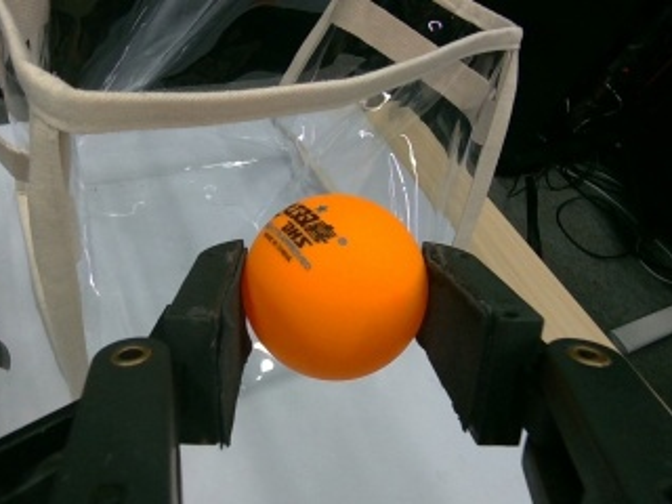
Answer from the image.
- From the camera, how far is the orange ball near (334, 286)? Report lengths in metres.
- 0.069 metres
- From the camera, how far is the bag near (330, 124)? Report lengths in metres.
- 0.468 metres
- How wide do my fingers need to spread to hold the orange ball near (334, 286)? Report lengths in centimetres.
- 3.2 centimetres
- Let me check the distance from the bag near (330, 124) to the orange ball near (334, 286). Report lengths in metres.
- 0.423 metres
